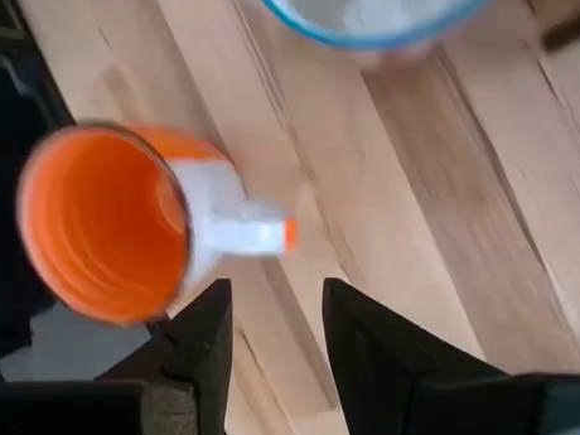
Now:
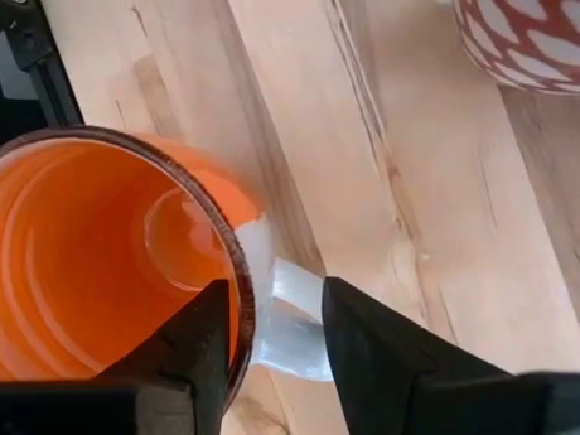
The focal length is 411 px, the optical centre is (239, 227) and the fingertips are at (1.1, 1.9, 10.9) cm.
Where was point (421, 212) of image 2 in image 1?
[316, 161]
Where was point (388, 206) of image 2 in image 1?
[294, 160]
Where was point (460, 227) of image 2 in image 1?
[344, 171]
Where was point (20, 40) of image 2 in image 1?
[16, 59]
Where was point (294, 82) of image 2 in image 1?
[217, 71]
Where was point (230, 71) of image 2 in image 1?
[170, 66]
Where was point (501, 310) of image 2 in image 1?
[380, 230]
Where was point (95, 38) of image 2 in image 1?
[74, 54]
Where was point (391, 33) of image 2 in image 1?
[283, 34]
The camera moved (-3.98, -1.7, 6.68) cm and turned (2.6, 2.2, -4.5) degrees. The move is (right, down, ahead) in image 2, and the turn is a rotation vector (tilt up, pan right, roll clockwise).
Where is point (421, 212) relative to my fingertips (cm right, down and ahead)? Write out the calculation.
In image 1: (316, 161)
Lens distortion: small
With the camera's turn undone = (316, 161) rotated by (-2.6, -2.2, 4.5) degrees = (304, 186)
Parallax in x = 304 - 421 = -117 px
Pixels from centre = 304 - 239 = 65 px
Depth = (focal length * move right - pixels from centre * move ahead) / parallax = (411 * (-3.98) - 65 * 6.68) / (-117) = (-1635.78 - 434.2) / (-117) = -2069.98 / (-117) = 17.7 cm
Right of the camera = (x - centre x) * depth / focal length = (421 - 239) * 17.7 / 411 = 7.8 cm
Down from the camera = (y - centre y) * depth / focal length = (212 - 227) * 17.7 / 411 = -0.6 cm
From the fingertips = (right, down, depth) - fingertips = (7.8, -0.6, 17.7) - (1.1, 1.9, 10.9) = (6.7, -2.5, 6.8) cm
Between the fingers? no
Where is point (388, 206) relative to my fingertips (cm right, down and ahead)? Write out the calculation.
In image 1: (294, 160)
Lens distortion: small
With the camera's turn undone = (294, 160) rotated by (-2.6, -2.2, 4.5) degrees = (282, 183)
Parallax in x = 282 - 388 = -106 px
Pixels from centre = 282 - 239 = 43 px
Depth = (focal length * move right - pixels from centre * move ahead) / parallax = (411 * (-3.98) - 43 * 6.68) / (-106) = (-1635.78 - 287.24) / (-106) = -1923.02 / (-106) = 18.1 cm
Right of the camera = (x - centre x) * depth / focal length = (388 - 239) * 18.1 / 411 = 6.6 cm
Down from the camera = (y - centre y) * depth / focal length = (206 - 227) * 18.1 / 411 = -0.9 cm
From the fingertips = (right, down, depth) - fingertips = (6.6, -0.9, 18.1) - (1.1, 1.9, 10.9) = (5.5, -2.8, 7.2) cm
Between the fingers? no
